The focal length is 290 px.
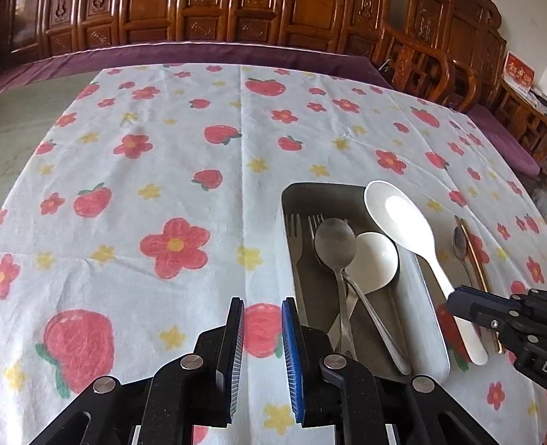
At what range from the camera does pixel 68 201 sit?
0.926 feet

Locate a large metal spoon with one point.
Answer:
[335, 245]

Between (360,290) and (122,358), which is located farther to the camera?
(360,290)

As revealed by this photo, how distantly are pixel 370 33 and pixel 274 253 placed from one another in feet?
4.14

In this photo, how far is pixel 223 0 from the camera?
92.7 centimetres

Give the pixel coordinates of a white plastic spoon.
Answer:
(400,216)

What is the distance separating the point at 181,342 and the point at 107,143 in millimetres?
304

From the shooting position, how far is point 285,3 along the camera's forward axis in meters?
0.96

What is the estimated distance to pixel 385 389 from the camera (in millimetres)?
67

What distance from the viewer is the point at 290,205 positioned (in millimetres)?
278

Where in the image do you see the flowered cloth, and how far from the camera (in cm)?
[124, 221], 27.9 cm

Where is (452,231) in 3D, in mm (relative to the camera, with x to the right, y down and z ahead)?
(253, 10, 352)

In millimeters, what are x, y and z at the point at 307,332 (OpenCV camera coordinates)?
(12, 38, 95)

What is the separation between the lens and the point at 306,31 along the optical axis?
1051 mm

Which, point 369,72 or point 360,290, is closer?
point 360,290

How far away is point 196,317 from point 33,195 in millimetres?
277

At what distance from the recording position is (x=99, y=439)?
44mm

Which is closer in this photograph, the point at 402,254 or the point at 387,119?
the point at 402,254

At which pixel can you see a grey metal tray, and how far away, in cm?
(428, 320), 21.1 cm

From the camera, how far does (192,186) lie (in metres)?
0.32

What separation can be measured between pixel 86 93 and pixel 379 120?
585mm
